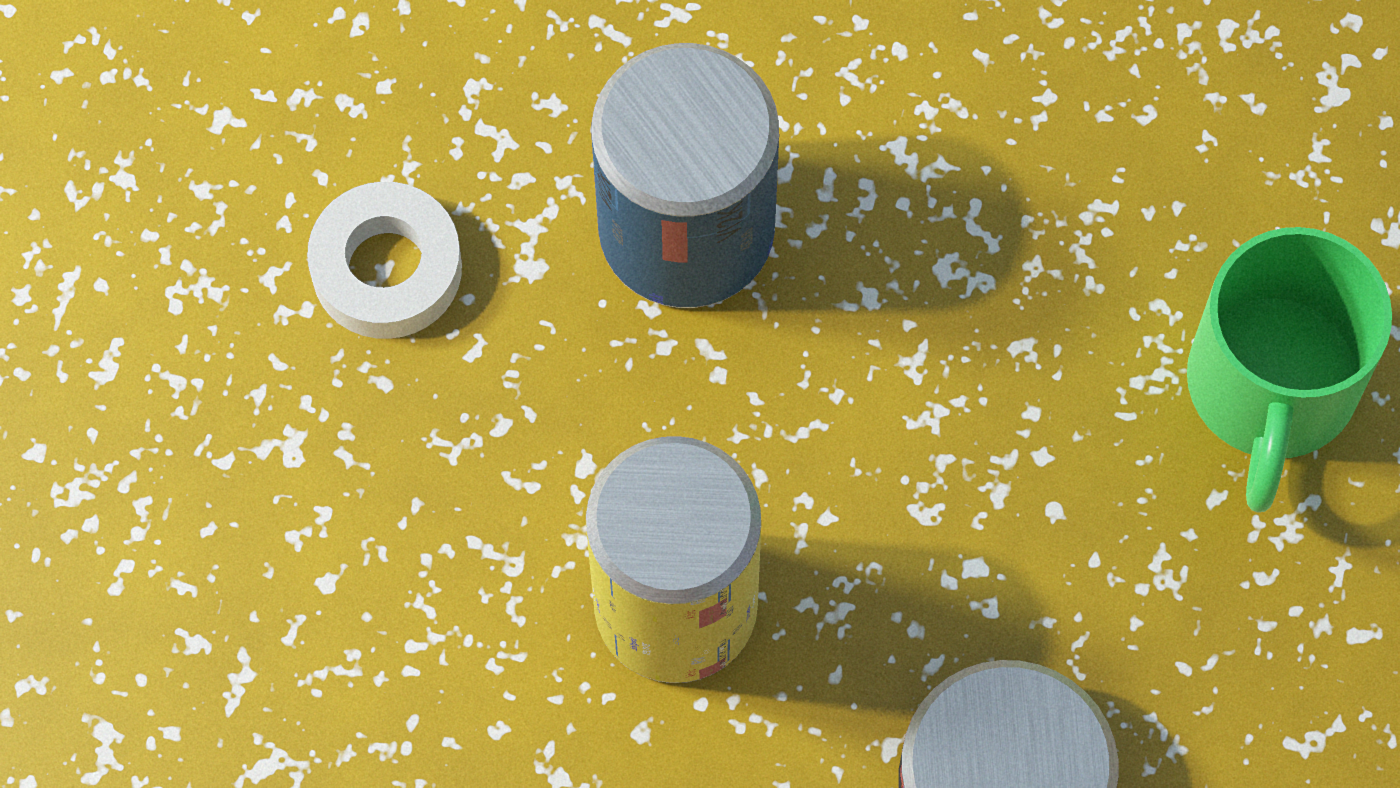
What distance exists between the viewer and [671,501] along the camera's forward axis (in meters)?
1.429

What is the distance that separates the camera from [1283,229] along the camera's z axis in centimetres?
151.5

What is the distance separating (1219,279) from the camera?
150.8 cm

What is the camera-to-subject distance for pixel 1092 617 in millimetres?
1541

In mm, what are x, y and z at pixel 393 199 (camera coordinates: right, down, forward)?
(-127, -81, 1582)

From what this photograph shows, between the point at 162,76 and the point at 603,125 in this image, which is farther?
the point at 162,76

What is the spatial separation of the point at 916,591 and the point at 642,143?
0.711 ft

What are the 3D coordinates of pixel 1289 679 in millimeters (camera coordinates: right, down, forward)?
(238, 115, 1532)

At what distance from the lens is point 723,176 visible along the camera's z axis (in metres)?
1.486

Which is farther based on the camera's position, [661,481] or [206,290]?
[206,290]

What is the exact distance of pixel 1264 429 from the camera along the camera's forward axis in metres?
1.533

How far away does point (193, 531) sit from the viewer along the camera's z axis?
5.097 ft

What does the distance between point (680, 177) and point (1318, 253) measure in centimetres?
26.1

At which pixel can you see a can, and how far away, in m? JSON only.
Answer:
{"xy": [674, 558], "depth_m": 1.422}

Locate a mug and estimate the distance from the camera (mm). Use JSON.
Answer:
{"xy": [1289, 340], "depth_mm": 1576}

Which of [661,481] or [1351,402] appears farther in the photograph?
[1351,402]

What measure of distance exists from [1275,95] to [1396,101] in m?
0.051

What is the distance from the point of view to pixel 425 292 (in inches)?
61.73

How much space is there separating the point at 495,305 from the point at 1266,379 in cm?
32.1
